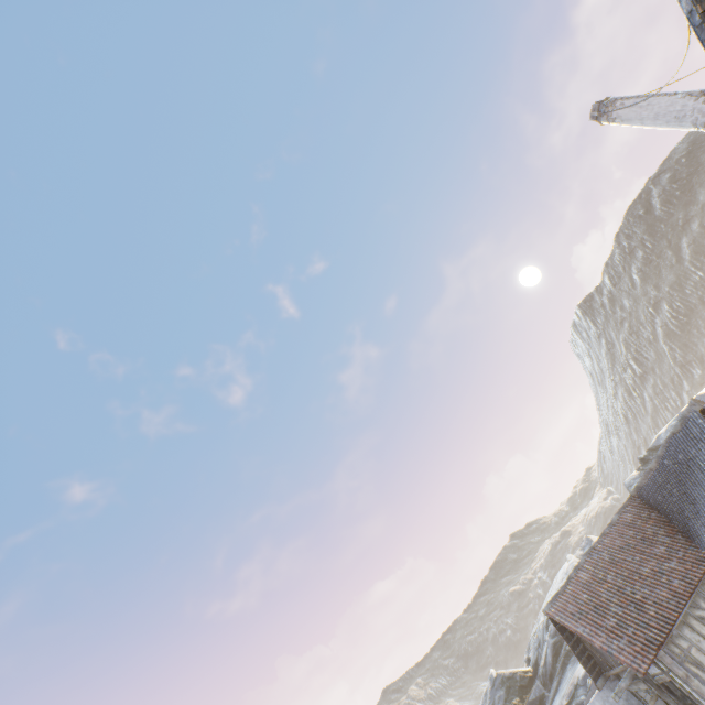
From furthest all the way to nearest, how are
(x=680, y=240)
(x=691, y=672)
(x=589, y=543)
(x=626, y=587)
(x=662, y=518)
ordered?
(x=680, y=240) > (x=589, y=543) > (x=662, y=518) > (x=626, y=587) > (x=691, y=672)

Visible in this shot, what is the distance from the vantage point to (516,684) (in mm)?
28875

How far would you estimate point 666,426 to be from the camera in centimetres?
3014

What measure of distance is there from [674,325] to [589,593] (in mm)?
91485

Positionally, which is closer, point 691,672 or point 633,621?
point 691,672

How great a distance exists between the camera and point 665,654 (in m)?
12.2

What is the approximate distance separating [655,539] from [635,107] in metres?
17.1

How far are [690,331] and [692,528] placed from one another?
3393 inches

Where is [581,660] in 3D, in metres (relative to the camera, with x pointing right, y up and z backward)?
(10.28, -13.85, -15.86)

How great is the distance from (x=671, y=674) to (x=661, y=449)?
318 inches

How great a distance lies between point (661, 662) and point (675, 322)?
93.4 meters

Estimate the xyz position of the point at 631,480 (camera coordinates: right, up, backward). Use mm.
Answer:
(24991, -11485, -31547)

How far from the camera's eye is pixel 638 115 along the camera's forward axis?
34.8 feet

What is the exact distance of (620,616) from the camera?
544 inches

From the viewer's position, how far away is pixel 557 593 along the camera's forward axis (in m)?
16.2

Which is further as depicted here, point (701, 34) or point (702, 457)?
point (702, 457)

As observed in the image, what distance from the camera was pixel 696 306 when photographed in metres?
75.1

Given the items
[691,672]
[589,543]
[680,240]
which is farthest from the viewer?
[680,240]

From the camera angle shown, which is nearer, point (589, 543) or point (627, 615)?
point (627, 615)

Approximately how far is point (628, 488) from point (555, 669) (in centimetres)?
1584

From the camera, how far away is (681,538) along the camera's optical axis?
15.0 m

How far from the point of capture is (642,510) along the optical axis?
17297 millimetres

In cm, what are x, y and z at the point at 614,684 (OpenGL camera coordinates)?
(1190, -1510, -1603)
